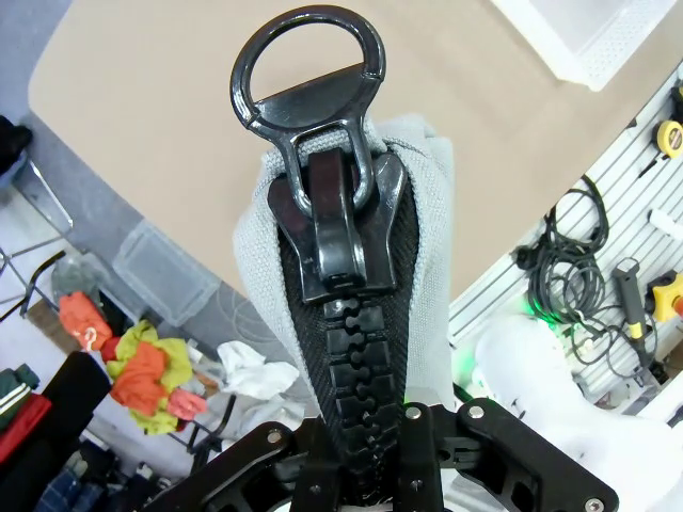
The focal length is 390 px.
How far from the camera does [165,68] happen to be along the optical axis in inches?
13.55

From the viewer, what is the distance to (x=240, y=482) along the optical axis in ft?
0.279

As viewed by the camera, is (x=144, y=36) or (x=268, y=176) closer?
(x=268, y=176)

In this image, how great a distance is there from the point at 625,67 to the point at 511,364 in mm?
458

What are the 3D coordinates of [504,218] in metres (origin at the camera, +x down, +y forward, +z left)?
(-0.051, 0.419, -0.184)

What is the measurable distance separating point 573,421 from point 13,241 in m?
2.125

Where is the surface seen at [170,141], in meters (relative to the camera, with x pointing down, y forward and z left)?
(-0.131, 0.377, 0.188)

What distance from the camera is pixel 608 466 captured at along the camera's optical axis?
330 mm

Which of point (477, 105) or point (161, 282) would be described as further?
point (161, 282)

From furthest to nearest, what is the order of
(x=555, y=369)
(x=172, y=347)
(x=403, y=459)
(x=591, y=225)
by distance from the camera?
(x=172, y=347), (x=591, y=225), (x=555, y=369), (x=403, y=459)

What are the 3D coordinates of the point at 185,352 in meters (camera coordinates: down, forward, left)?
(0.353, 1.410, 0.625)

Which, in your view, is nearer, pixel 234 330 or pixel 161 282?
pixel 161 282

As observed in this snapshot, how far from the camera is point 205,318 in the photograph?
152.3cm

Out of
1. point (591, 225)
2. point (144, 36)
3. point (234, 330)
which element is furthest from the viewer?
point (234, 330)

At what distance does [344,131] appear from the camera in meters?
0.090

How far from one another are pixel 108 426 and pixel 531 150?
241.6cm

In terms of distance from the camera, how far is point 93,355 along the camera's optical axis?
1.323 m

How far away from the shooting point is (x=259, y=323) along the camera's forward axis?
152.9 centimetres

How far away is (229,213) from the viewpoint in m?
0.412

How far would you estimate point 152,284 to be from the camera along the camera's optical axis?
145.2 centimetres

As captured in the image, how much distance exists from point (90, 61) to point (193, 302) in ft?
4.128

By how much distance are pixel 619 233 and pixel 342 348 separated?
694mm

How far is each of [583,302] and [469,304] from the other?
20.9 centimetres
